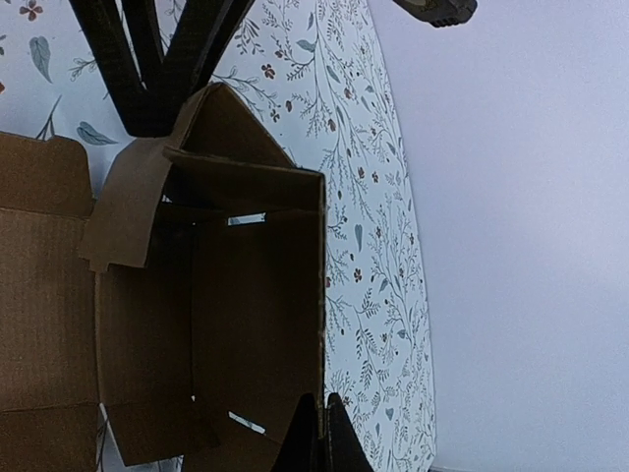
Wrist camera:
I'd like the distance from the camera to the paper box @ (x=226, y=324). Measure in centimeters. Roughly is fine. 16 cm
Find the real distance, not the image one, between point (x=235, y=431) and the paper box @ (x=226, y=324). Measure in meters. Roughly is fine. 0.06 m
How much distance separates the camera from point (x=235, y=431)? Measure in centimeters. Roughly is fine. 15 cm
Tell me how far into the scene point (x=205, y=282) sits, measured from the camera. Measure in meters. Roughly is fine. 0.18 m
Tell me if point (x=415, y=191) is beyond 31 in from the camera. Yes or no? no
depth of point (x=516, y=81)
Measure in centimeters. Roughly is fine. 43 cm
